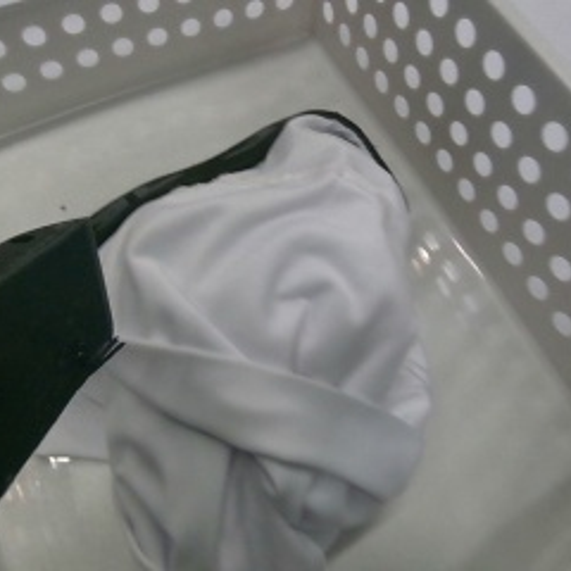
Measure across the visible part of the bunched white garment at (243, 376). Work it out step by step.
Actual size ≈ 10.7 cm
Edge pixels: (113, 499), (407, 224)
Apparent size = sqrt((407 - 113)^2 + (499 - 224)^2) = 403 px
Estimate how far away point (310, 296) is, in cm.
12.6
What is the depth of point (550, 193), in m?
0.158
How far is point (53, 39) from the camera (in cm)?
19.4
